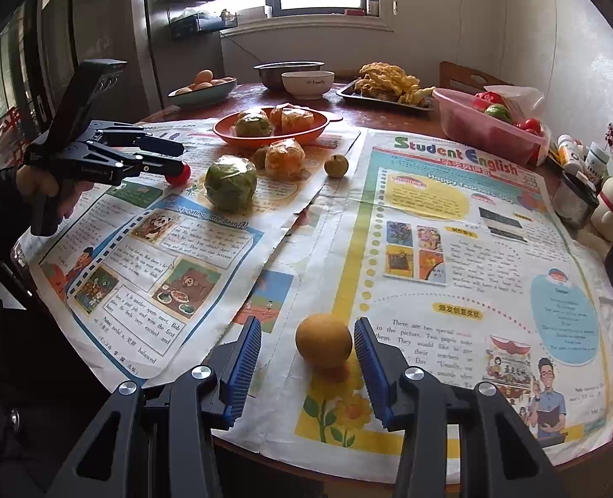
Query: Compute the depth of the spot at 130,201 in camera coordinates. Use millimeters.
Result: I'd estimate 232 millimeters.
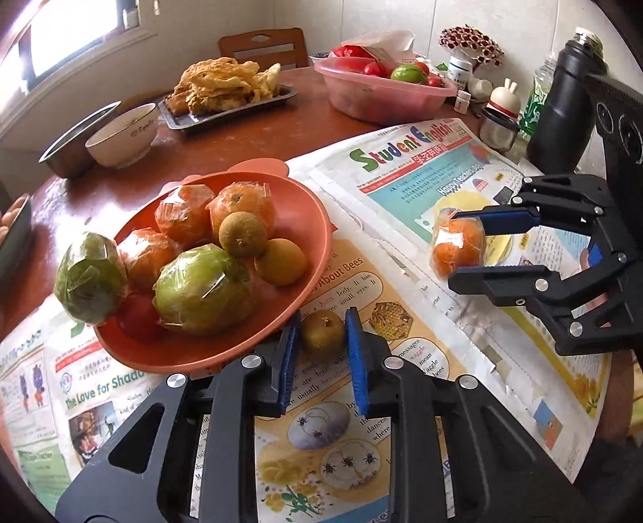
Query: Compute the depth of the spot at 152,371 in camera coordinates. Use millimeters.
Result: I'd estimate 83 millimeters.
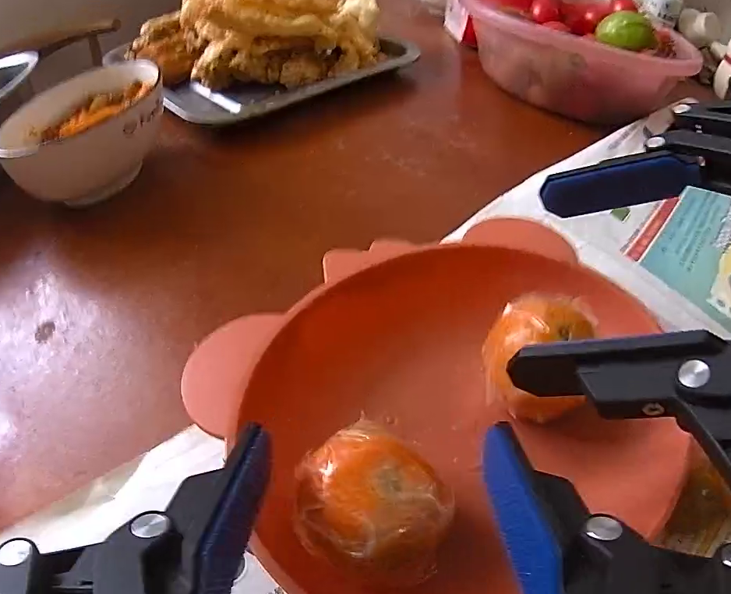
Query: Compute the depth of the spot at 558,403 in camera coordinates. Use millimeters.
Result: I'd estimate 145 millimeters.
